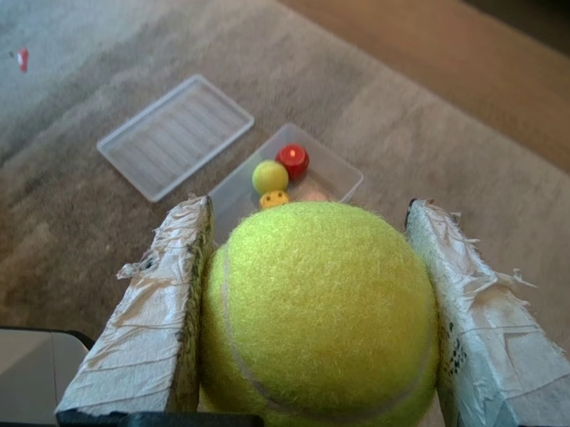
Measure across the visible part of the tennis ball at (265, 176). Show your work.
True size ≈ 6.4 cm
Edge pixels: (252, 180), (287, 172)
Apparent size = √((287 - 252)² + (180 - 172)²) = 36 px
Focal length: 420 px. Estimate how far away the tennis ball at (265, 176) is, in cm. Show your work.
Depth = focal length · true size / apparent size = 420 · 6.4 / 36 = 74.7 cm
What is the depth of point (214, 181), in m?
0.817
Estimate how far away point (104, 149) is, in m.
0.838
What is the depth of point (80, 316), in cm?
70.7
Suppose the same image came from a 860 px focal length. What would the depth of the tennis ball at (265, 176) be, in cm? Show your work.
Depth = focal length · true size / apparent size = 860 · 6.4 / 36 = 152.9 cm
